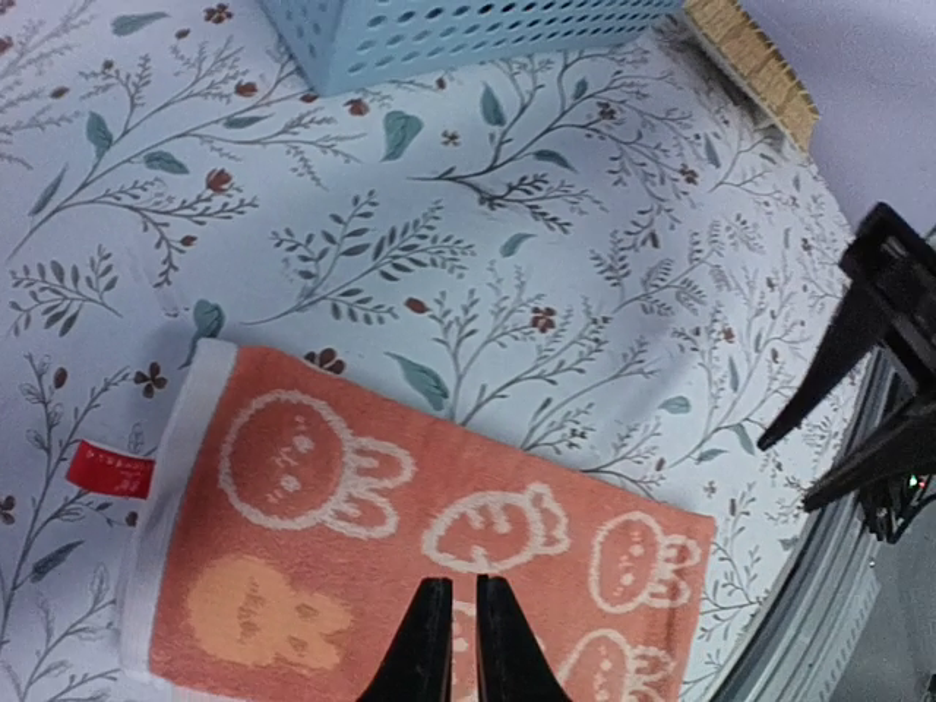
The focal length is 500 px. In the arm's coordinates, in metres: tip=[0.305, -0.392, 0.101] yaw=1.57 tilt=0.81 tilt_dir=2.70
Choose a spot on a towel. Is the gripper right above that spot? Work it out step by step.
Towel: pixel (307, 497)
Spot straight below the gripper: (371, 545)
Gap right in the picture: about -0.023 m
Gap up in the picture: about 0.016 m
Picture right, in the arm's axes = (cos(yaw), sin(yaw)) = (cos(1.57), sin(1.57)) = (0.001, 1.000)
Picture up, in the arm's axes = (-sin(yaw), cos(yaw)) = (-1.000, 0.001)
Move = gap right * picture right + gap up * picture up = -0.023 * (0.001, 1.000) + 0.016 * (-1.000, 0.001) = (-0.016, -0.023) m
Target = tip + move = (0.305, -0.392) + (-0.016, -0.023) = (0.289, -0.415) m
Length of the move = sqrt((-0.016)^2 + (-0.023)^2) = 0.028 m
Lined up (within 0.02 m)? 0.028 >= 0.02, so no
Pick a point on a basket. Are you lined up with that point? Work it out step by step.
Basket: pixel (348, 44)
Spot straight below the gripper: (371, 545)
Gap right in the picture: about -0.030 m
Gap up in the picture: about 0.192 m
Picture right, in the arm's axes = (cos(yaw), sin(yaw)) = (cos(1.57), sin(1.57)) = (0.001, 1.000)
Picture up, in the arm's axes = (-sin(yaw), cos(yaw)) = (-1.000, 0.001)
Move = gap right * picture right + gap up * picture up = -0.030 * (0.001, 1.000) + 0.192 * (-1.000, 0.001) = (-0.192, -0.030) m
Target = tip + move = (0.305, -0.392) + (-0.192, -0.030) = (0.113, -0.422) m
Length of the move = sqrt((-0.192)^2 + (-0.030)^2) = 0.194 m
Lined up (within 0.02 m)? 0.194 >= 0.02, so no
